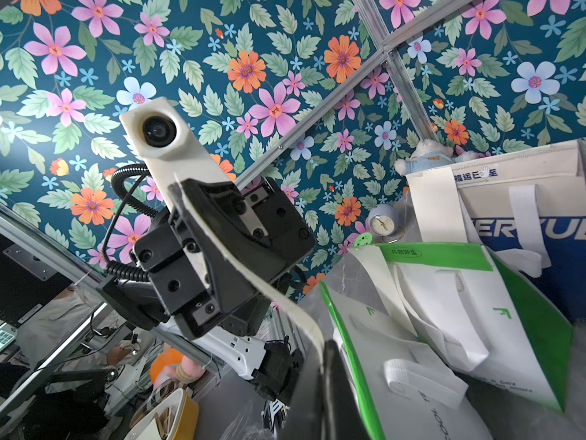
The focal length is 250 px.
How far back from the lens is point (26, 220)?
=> Roughly 27.2 inches from the viewpoint.
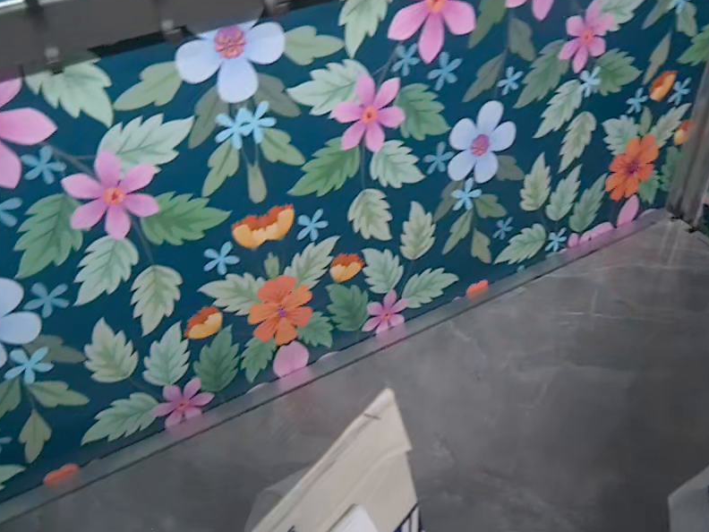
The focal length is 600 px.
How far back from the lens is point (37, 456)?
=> Roughly 22.7 inches from the viewpoint.
